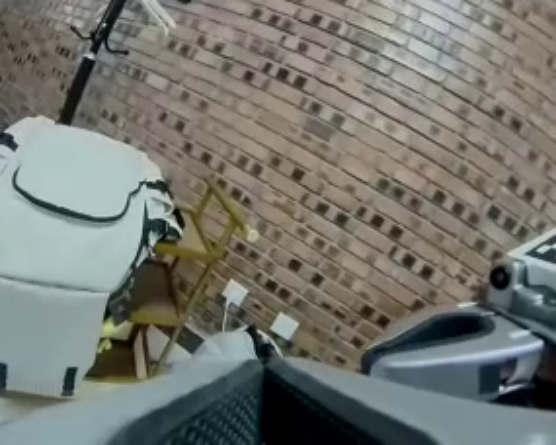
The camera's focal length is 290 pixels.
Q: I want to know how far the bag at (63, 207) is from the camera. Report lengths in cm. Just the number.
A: 46.3
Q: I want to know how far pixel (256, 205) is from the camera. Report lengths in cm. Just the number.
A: 111.7
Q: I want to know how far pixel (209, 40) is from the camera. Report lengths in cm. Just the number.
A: 107.8
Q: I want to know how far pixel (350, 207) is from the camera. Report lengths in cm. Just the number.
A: 103.2
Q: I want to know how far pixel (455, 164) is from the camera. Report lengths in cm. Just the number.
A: 92.5
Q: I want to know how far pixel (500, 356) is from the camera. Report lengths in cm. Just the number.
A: 13.1
